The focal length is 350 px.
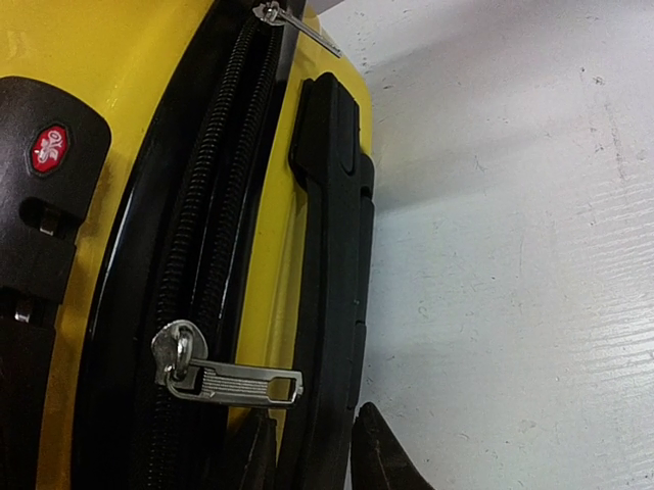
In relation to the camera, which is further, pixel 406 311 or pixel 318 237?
pixel 406 311

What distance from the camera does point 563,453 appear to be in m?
0.104

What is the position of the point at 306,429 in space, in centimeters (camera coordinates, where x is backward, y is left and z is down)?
(-8.6, 0.3, 5.2)

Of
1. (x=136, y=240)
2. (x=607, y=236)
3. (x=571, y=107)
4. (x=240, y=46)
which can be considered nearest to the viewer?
(x=136, y=240)

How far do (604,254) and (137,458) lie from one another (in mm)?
186

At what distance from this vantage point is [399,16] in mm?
256

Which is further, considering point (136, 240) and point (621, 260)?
point (621, 260)

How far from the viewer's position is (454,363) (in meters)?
0.151

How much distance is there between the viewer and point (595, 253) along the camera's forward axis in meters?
0.125

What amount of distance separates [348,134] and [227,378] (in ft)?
0.314

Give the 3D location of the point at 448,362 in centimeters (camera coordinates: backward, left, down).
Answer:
(-15.3, -6.2, 5.9)

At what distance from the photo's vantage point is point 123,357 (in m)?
0.065

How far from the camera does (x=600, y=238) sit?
12.5 centimetres

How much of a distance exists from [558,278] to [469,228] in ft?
0.175

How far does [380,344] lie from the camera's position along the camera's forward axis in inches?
6.98

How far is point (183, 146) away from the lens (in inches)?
3.30

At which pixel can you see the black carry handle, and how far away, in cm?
(332, 235), 10.7 cm

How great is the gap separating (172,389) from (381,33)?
0.300 meters
